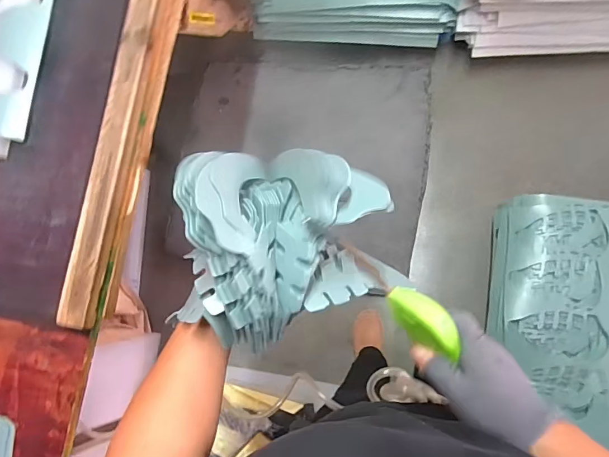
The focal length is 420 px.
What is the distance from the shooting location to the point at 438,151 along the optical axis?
132.6 cm

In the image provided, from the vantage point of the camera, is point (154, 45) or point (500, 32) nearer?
point (154, 45)

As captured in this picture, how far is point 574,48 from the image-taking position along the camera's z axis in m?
1.22

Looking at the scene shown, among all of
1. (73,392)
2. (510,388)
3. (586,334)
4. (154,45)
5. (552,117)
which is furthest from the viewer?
(552,117)

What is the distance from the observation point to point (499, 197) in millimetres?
1401

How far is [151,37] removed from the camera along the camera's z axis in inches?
19.77

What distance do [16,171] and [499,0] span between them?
1.16m

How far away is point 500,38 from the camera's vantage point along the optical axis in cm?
121.4

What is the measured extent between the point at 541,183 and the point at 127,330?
4.405 ft

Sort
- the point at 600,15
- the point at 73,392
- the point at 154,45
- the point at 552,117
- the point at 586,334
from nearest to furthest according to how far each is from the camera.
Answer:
the point at 73,392
the point at 154,45
the point at 586,334
the point at 600,15
the point at 552,117

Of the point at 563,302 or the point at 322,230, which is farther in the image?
the point at 563,302

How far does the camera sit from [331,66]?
142.6cm

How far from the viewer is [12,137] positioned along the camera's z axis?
50.9cm

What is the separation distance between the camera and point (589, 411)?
936mm

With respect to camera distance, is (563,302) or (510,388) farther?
(563,302)

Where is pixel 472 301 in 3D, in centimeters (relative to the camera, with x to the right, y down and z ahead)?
(50.2, 22.4, 126.3)

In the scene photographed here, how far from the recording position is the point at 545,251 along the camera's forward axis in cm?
103.3

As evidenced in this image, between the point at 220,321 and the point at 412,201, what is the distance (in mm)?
982

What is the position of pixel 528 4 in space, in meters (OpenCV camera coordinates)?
(0.561, -0.558, 1.121)

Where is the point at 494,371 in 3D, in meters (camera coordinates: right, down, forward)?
(0.153, 0.116, 0.335)

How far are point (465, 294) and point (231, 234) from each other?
1092mm

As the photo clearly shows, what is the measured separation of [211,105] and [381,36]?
0.60 metres

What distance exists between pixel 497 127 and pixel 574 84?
0.726ft
